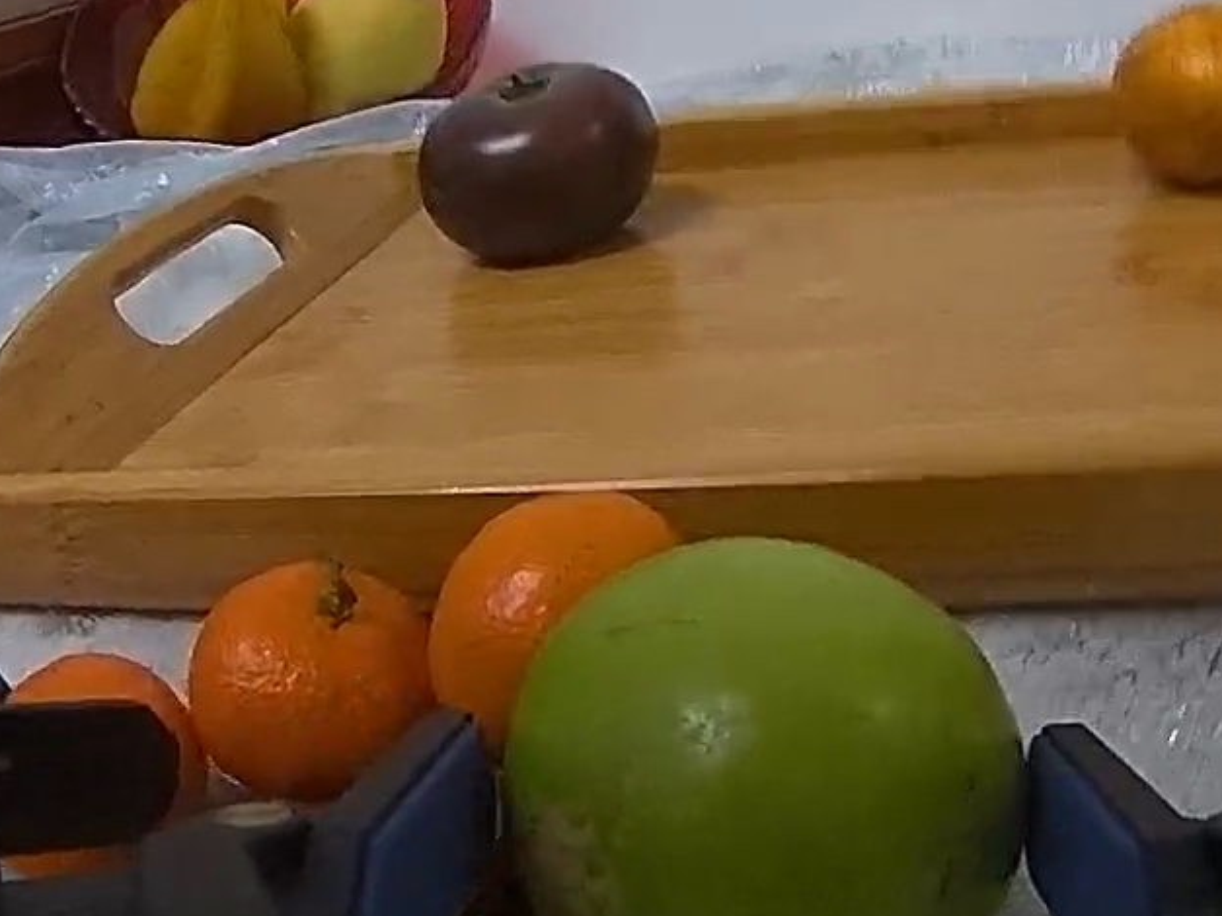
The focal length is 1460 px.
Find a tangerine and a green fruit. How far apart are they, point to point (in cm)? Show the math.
Tangerine: at (316, 651), depth ~ 19.4 cm
Green fruit: at (761, 757), depth ~ 11.9 cm
Difference in the image plane ~ 6.2 cm
Depth difference = 19.4 - 11.9 = 7.5 cm
Total distance = sqrt(difference in the image plane**2 + depth difference**2) = sqrt(6.2**2 + 7.5**2) = 9.7 cm
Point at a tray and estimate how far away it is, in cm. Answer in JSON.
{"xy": [922, 336], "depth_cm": 30.1}
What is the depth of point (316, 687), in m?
0.192
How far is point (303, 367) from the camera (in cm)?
33.5
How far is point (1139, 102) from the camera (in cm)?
35.9
